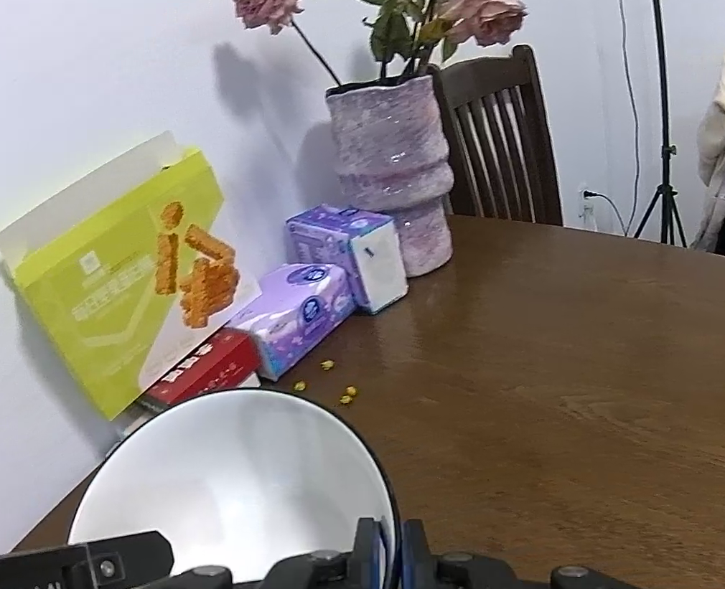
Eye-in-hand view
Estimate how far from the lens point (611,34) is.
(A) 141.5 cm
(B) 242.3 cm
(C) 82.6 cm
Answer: A
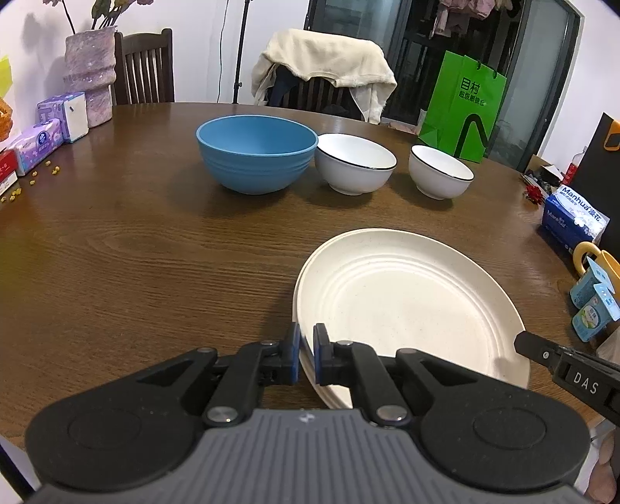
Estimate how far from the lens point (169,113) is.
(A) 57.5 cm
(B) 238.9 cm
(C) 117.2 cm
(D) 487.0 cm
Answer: A
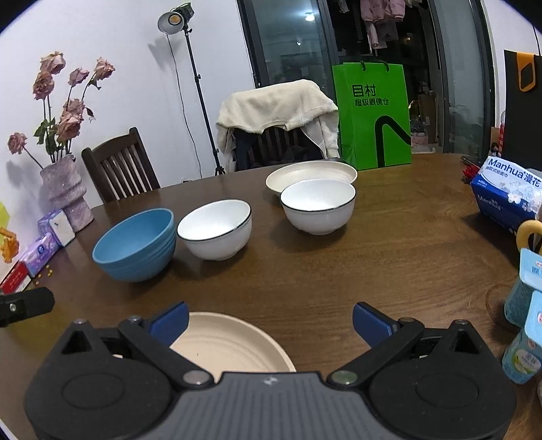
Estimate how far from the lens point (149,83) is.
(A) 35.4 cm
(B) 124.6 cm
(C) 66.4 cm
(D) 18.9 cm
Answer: B
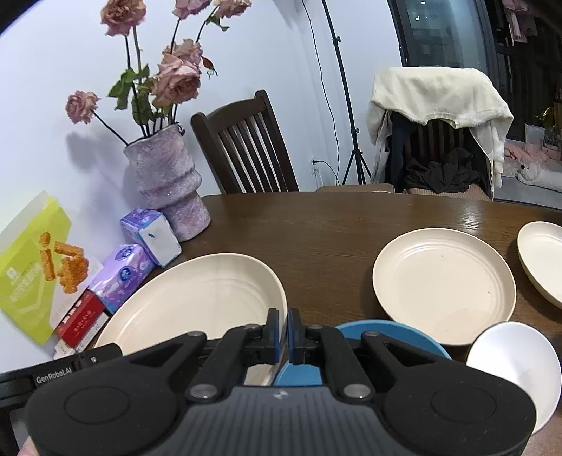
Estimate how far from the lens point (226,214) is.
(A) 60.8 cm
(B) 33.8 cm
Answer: A
